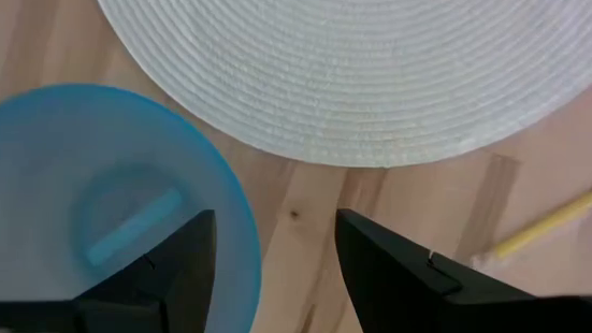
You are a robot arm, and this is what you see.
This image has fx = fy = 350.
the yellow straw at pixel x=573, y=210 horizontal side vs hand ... Right
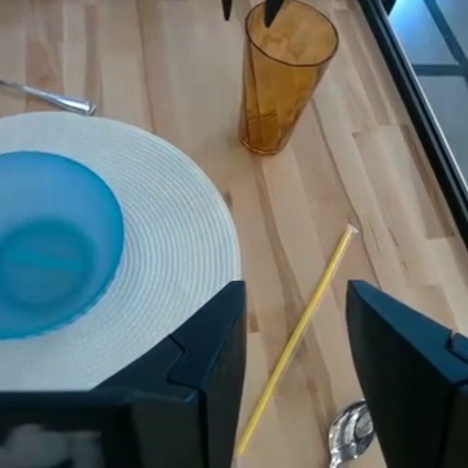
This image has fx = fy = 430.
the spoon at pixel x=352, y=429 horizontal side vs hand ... Right
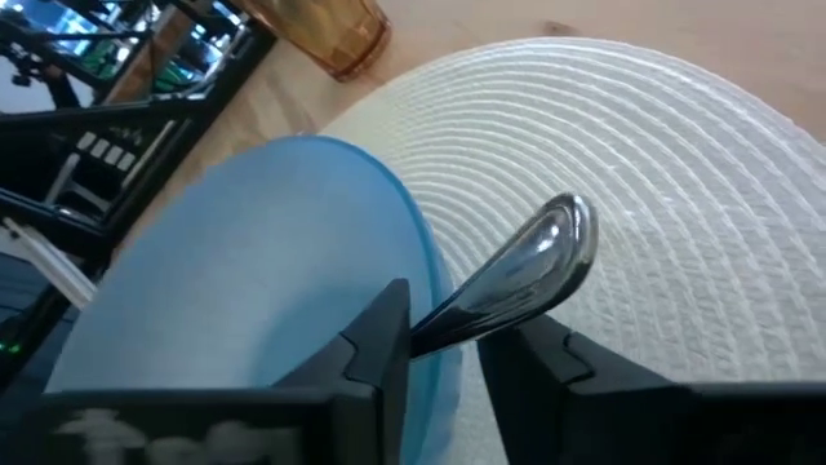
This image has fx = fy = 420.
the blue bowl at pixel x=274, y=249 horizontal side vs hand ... Left
